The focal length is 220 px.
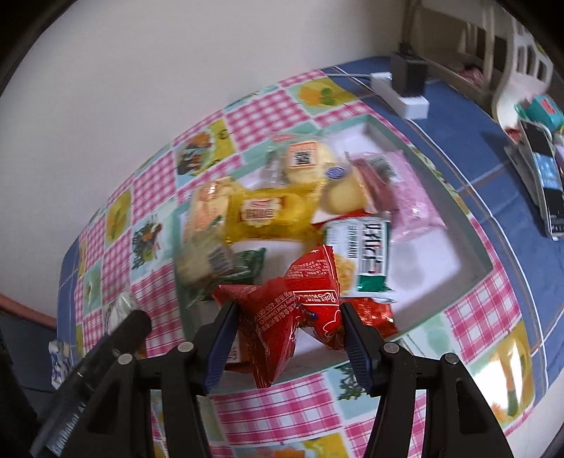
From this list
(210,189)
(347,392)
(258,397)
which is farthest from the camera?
(210,189)

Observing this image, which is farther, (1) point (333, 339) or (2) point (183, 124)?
(2) point (183, 124)

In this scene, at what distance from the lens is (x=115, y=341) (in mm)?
85

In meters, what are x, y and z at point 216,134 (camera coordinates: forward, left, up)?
(0.338, 0.124, 0.204)

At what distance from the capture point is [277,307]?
0.094m

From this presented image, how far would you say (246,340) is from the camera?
10.4 cm

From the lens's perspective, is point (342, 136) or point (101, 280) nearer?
point (342, 136)

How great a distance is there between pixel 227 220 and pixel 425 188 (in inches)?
8.28

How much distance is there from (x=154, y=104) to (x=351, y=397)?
55.2 cm

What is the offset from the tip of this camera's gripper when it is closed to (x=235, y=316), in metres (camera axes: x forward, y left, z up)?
(-0.024, 0.026, 0.002)

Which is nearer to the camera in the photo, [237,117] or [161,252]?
[161,252]

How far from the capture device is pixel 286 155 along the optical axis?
20.6cm

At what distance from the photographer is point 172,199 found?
0.321 metres

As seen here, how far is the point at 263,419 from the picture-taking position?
163 mm

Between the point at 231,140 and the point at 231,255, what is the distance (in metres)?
0.249

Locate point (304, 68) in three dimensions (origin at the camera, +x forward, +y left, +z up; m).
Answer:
(0.345, -0.039, 0.383)

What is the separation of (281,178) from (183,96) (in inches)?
12.35

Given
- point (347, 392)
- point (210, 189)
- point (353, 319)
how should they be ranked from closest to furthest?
1. point (353, 319)
2. point (347, 392)
3. point (210, 189)

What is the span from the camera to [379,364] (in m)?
0.068

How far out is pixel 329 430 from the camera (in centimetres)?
14.2

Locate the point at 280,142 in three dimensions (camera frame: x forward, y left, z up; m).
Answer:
(0.210, 0.006, 0.111)

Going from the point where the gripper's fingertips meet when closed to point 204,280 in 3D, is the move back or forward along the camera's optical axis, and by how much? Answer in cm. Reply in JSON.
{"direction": "forward", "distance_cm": 3.5}

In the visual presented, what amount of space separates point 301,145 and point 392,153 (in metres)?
0.092

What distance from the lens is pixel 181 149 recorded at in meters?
0.355

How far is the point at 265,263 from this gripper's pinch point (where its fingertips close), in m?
0.097

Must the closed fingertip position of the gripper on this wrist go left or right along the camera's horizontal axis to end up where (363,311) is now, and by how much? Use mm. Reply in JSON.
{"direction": "right", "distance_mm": 61}

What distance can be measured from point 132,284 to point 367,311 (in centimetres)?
33.9
